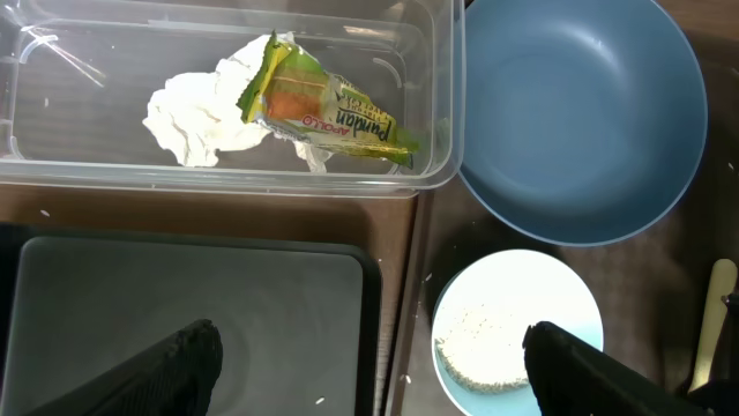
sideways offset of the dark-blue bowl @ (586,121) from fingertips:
Right by 18.0 cm
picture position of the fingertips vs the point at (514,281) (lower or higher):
Lower
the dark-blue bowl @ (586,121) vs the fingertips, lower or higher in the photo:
Higher
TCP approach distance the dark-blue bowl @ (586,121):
24.4 cm
